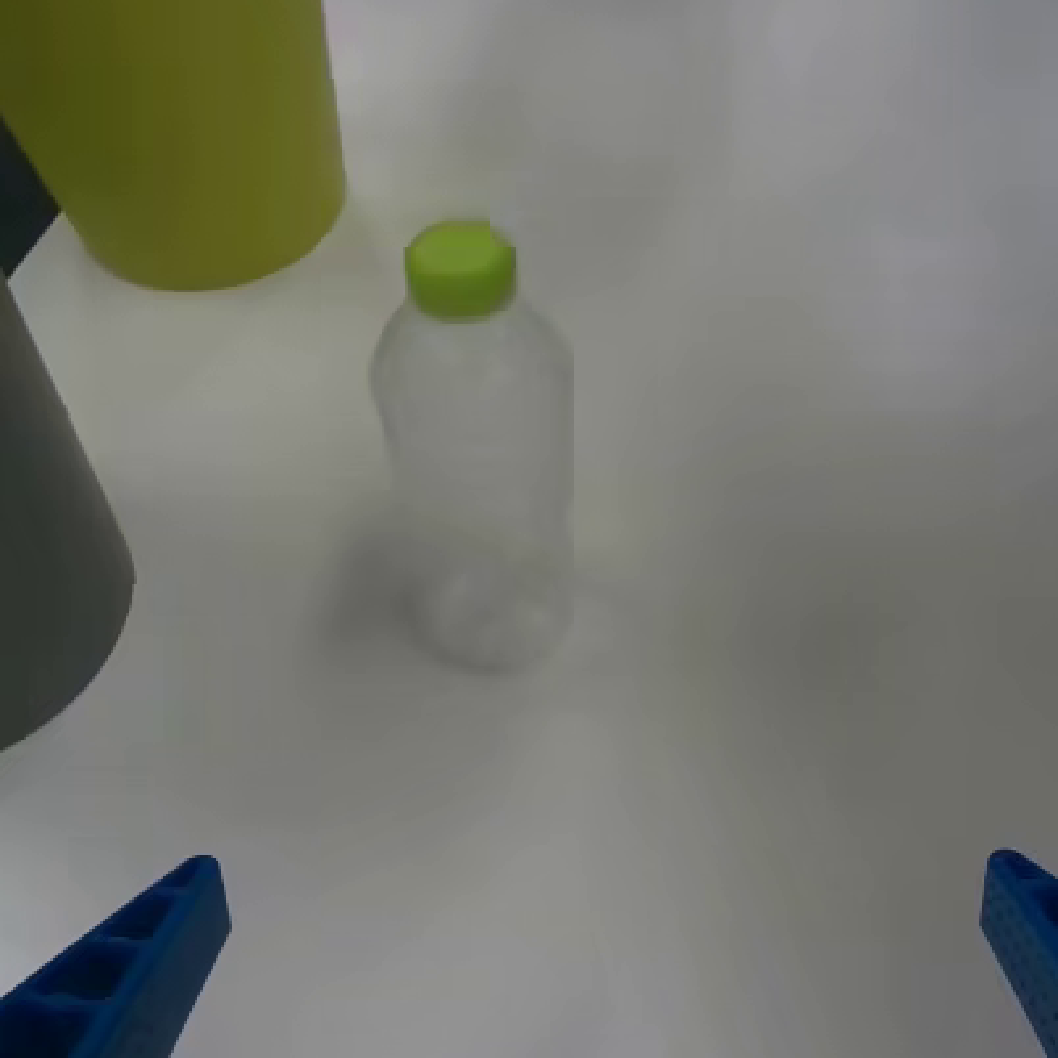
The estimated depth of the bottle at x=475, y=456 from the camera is 12.9 inches.
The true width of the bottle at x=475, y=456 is 2.5 inches.
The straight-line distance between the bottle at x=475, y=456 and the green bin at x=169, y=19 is 11.1 inches.
